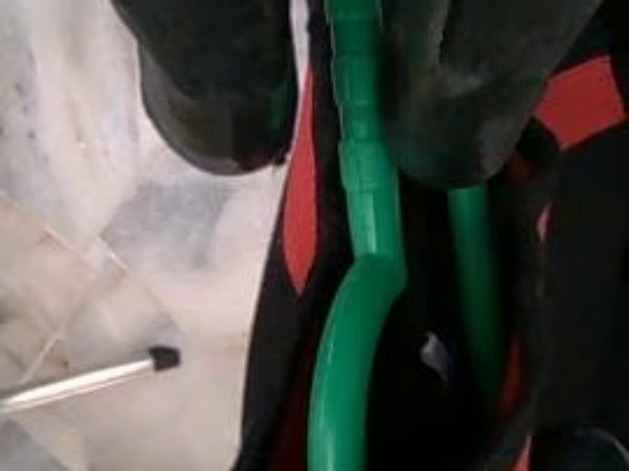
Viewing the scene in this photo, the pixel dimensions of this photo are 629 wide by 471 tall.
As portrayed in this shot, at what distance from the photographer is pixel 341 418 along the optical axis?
0.083 metres

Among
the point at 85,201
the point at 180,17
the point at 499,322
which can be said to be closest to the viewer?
the point at 180,17

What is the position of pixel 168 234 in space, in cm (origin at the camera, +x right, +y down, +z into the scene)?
(-16.4, -0.1, 103.9)

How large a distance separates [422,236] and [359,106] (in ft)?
0.058

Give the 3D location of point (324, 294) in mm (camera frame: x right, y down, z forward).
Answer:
(1, 6, 92)

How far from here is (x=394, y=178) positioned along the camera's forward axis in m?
0.092

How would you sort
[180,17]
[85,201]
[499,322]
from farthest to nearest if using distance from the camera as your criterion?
1. [85,201]
2. [499,322]
3. [180,17]

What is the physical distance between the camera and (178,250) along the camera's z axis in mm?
1041

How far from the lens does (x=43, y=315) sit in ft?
3.813

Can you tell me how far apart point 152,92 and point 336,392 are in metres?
0.032

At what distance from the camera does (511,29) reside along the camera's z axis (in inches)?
2.75

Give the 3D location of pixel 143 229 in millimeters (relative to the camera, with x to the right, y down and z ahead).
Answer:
(-196, -6, 1051)

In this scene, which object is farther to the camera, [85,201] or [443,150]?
[85,201]

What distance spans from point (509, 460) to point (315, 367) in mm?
20

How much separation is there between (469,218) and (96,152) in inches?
38.79

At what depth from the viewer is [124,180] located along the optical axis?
3.410 ft

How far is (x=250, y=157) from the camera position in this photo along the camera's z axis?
91 mm

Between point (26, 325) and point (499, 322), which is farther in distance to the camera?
point (26, 325)

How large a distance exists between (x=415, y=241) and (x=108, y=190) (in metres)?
0.988

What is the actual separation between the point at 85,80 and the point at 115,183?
0.119 metres

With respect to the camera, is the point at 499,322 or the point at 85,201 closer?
the point at 499,322

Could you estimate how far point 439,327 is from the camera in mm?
98

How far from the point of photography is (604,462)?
0.115 m
